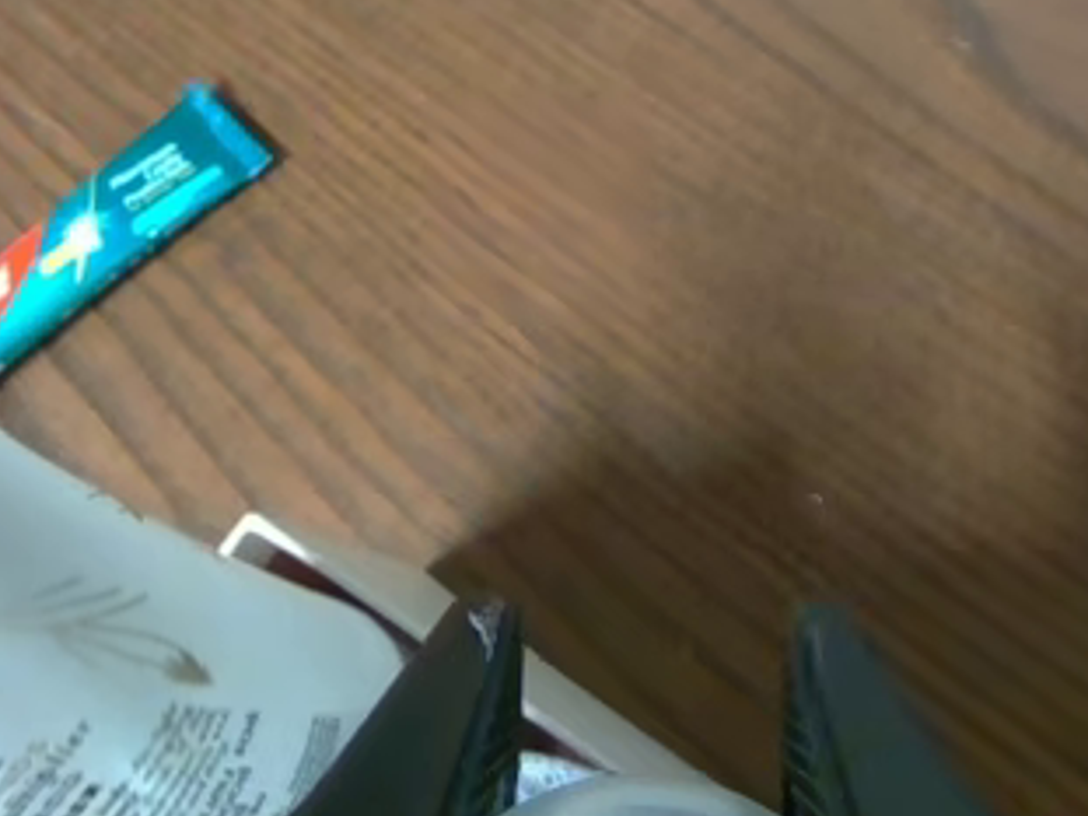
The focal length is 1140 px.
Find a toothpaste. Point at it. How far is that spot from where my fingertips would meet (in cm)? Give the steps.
Where the fingertips would meet: at (637, 692), depth ≈ 9.5 cm
Toothpaste: at (197, 159), depth ≈ 30.5 cm
Ahead = object depth − fingertip depth = 30.5 − 9.5 = 21.0 cm
Right of the fingertips ≈ -11.9 cm
Down from the fingertips ≈ -6.6 cm
Distance = √(ahead² + right² + down²) = √(21.0² + (-11.9)² + (-6.6)²) = 25.0 cm
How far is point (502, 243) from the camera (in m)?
0.296
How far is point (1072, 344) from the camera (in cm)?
26.8
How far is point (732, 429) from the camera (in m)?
0.272
